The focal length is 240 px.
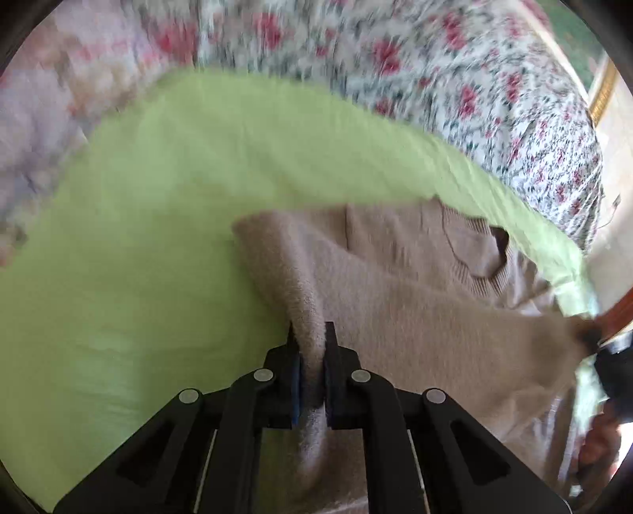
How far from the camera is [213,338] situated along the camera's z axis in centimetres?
13.4

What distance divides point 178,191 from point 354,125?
0.673ft

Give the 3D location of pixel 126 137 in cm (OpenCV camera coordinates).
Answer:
(-17.9, -12.3, 16.0)

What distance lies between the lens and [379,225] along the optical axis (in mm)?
202

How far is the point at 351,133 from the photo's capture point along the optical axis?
24.4 centimetres

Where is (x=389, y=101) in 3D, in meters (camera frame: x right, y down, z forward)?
(0.102, -0.218, 0.259)

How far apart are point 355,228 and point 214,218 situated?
10.9 centimetres

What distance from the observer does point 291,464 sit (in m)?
0.097

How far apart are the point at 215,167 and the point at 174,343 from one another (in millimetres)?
141

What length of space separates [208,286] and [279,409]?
0.340 feet

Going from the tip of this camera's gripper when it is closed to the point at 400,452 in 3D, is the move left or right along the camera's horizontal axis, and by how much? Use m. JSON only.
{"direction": "right", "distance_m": 0.022}

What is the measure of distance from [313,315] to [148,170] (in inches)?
7.04

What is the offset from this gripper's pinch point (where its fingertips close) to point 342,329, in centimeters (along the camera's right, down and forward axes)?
(1.8, 0.5, 1.4)

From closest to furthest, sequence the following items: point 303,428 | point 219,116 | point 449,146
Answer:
point 303,428 < point 219,116 < point 449,146

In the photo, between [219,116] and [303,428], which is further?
[219,116]

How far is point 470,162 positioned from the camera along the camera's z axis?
0.310 metres

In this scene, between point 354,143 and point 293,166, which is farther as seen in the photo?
point 354,143

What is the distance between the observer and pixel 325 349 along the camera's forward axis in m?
0.095

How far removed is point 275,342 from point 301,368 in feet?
0.184

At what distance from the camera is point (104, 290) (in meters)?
0.118

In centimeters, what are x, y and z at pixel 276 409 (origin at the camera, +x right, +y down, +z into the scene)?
(-1.1, 4.6, 6.7)

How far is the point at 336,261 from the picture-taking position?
0.164 m

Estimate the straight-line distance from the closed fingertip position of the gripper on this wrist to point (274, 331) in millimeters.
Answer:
30

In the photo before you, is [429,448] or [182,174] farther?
[182,174]

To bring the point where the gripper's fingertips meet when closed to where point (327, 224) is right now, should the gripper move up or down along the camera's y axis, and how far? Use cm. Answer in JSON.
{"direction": "up", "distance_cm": 6.7}

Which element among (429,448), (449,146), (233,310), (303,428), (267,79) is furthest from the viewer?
(449,146)

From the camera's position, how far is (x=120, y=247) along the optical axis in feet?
0.438
